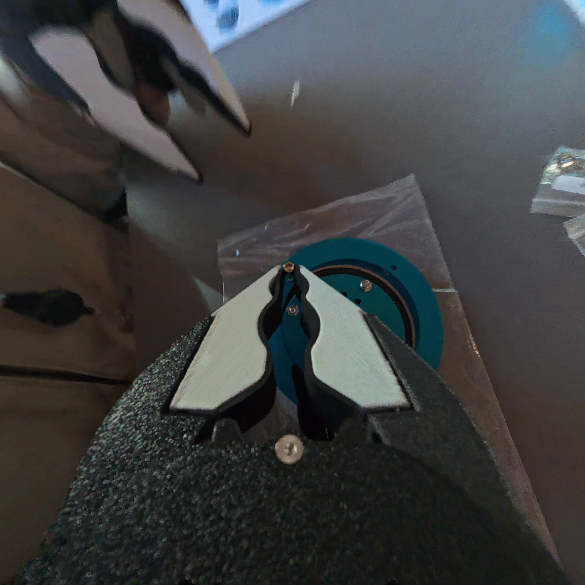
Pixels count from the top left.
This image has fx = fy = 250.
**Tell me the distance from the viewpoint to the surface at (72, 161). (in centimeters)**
Estimated at 23.1 centimeters.

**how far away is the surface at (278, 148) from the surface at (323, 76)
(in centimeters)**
Straight line: 8.7 centimeters.

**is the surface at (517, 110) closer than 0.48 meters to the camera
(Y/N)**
Y

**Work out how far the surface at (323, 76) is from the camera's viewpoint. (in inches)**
9.4 inches, roughly.

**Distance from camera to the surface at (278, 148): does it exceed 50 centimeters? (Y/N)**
N

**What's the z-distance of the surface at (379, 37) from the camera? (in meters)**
About 0.237 meters.

